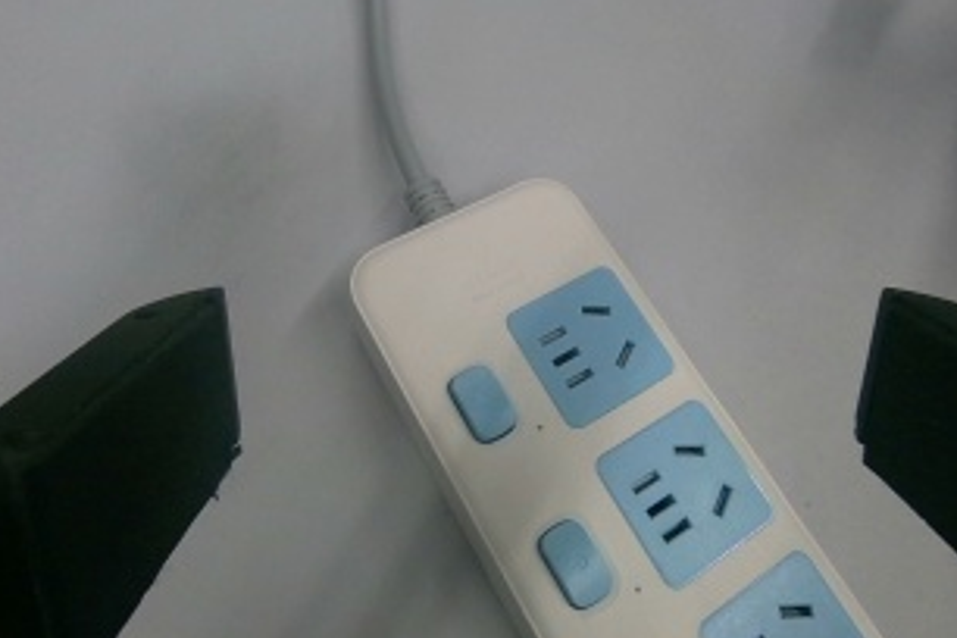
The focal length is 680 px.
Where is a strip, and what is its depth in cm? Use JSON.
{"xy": [605, 423], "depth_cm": 16.6}
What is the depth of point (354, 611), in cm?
16.8
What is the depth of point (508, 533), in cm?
15.4
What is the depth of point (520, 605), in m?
0.149
